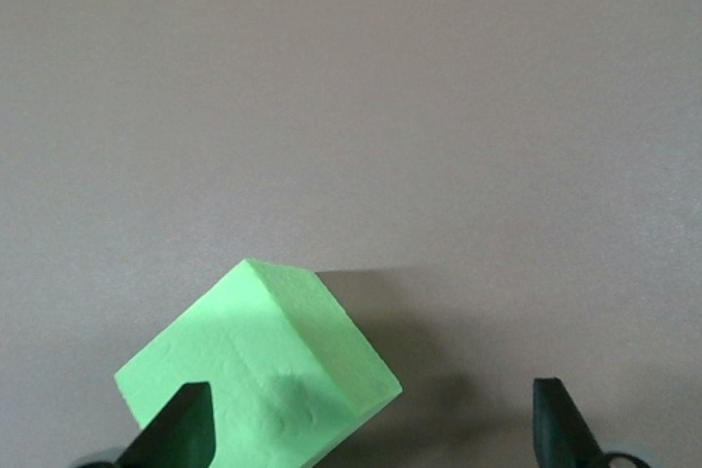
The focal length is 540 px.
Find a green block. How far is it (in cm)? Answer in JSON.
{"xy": [297, 377], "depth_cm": 16.0}
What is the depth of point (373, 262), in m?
0.222
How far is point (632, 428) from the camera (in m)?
0.188
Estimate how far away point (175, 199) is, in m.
0.251
